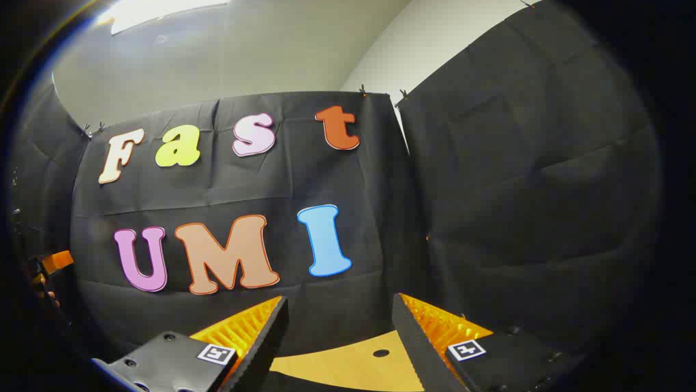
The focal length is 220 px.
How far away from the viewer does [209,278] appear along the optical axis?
725 millimetres

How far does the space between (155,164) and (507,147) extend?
63.32 inches

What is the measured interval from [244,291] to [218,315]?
0.586 ft

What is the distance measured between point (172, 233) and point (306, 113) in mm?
964

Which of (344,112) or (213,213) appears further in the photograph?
(344,112)

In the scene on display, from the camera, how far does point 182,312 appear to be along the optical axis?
0.61 m

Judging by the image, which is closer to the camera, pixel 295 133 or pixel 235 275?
pixel 235 275

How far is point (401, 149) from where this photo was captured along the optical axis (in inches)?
52.53

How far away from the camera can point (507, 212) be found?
0.81 metres

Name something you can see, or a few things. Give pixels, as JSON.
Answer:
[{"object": "yellow table", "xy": [352, 365]}]

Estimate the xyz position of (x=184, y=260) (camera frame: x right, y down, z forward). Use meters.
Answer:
(-0.658, 0.283, 0.697)

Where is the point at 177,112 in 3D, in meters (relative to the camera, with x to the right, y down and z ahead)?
(-0.937, -0.572, 0.913)

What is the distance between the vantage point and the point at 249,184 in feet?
3.04

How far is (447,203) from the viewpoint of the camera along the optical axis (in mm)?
1106

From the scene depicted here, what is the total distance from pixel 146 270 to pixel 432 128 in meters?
1.65

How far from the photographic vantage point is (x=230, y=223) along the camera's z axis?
0.83 metres

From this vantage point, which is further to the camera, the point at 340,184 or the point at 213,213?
the point at 340,184

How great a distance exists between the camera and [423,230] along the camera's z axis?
1.26m
